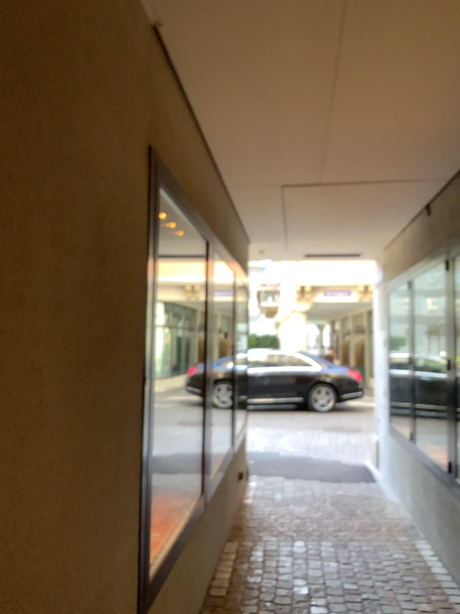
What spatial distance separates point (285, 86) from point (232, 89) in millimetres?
227

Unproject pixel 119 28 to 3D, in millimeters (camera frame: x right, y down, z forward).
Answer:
(-320, -795, 1496)

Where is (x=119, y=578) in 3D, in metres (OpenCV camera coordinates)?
(-0.33, 0.80, 1.53)

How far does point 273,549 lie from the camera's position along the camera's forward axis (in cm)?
374

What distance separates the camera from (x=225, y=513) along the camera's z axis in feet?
12.2

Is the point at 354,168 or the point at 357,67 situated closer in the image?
the point at 357,67

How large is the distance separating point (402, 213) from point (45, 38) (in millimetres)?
3761

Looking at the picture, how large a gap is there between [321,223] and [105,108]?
3.70m

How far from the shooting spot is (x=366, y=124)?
2.57 meters

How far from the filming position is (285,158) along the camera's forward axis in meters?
3.07

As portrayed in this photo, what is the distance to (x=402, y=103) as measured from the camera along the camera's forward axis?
234 centimetres

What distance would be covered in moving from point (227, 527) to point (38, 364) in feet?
10.2

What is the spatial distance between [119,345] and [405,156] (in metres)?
2.22

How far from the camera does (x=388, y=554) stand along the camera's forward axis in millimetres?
3676

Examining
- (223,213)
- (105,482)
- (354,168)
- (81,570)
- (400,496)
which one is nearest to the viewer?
(81,570)

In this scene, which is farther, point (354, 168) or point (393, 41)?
point (354, 168)

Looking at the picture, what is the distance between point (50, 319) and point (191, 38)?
1.30 m

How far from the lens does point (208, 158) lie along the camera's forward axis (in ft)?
10.0

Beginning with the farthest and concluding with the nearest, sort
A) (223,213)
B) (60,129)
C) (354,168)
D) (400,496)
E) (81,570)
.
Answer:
1. (400,496)
2. (223,213)
3. (354,168)
4. (81,570)
5. (60,129)

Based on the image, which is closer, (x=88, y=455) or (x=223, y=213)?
(x=88, y=455)

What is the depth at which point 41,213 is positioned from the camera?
3.44 ft

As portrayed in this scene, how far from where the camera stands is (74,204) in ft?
3.95

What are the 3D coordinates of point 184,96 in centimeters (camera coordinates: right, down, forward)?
(-21, -94, 233)
